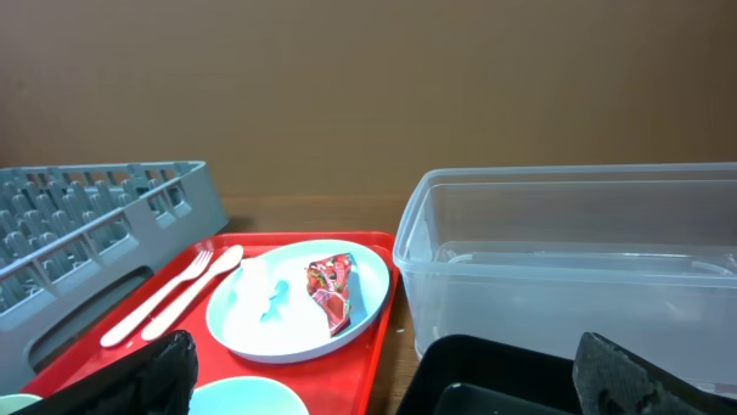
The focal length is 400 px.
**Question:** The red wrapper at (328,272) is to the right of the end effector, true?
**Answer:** No

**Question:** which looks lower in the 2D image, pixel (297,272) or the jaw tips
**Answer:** The jaw tips

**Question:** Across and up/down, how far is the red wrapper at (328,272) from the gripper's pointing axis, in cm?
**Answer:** left 6.5, down 17.9

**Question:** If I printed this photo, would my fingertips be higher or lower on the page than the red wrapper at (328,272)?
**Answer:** Lower

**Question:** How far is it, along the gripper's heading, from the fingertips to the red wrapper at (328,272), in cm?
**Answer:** 29.8

